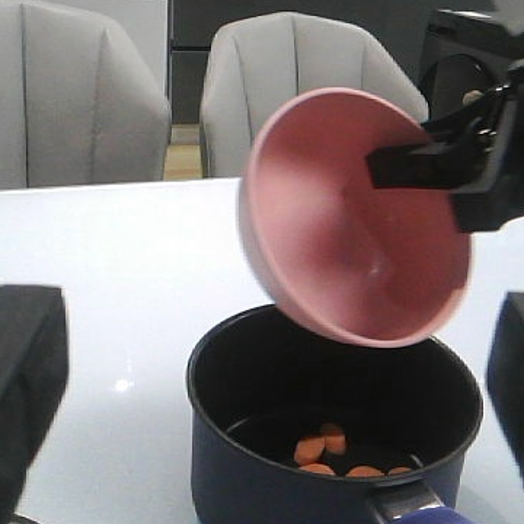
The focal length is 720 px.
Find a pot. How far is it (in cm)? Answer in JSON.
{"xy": [267, 379], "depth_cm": 51.8}
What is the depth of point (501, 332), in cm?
10.9
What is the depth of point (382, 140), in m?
0.396
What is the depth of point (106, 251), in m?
0.759
